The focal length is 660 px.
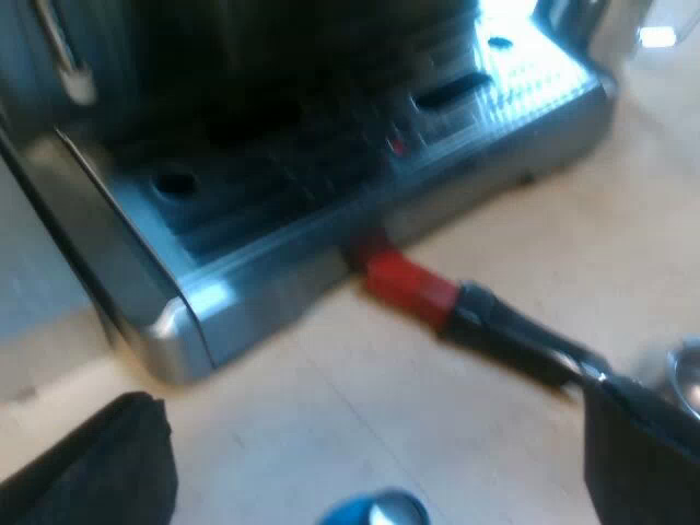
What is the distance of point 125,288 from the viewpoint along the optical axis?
28.9cm

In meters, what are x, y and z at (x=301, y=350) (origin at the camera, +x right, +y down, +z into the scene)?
(-0.030, 0.037, 0.339)

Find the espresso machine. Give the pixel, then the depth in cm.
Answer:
(328, 208), 32.3 cm

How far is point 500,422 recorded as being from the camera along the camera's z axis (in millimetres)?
329

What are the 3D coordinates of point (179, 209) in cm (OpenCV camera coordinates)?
(-8.4, -3.3, 31.1)

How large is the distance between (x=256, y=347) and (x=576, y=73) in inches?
9.97

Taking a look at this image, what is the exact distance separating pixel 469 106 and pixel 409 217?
81 mm

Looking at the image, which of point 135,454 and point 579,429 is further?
point 579,429

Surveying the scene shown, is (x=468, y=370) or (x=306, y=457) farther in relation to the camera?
(x=468, y=370)

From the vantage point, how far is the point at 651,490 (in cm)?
9.7

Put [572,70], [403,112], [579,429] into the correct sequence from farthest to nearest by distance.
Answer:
[572,70] → [403,112] → [579,429]

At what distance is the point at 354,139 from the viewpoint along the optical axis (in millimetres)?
352

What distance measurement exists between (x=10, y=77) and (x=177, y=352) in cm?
14.4

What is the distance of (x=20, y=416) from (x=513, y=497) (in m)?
0.228

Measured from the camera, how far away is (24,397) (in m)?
0.306

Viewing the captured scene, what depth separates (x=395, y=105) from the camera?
0.370 m

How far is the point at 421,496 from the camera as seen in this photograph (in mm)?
304

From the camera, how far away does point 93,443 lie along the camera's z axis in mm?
95
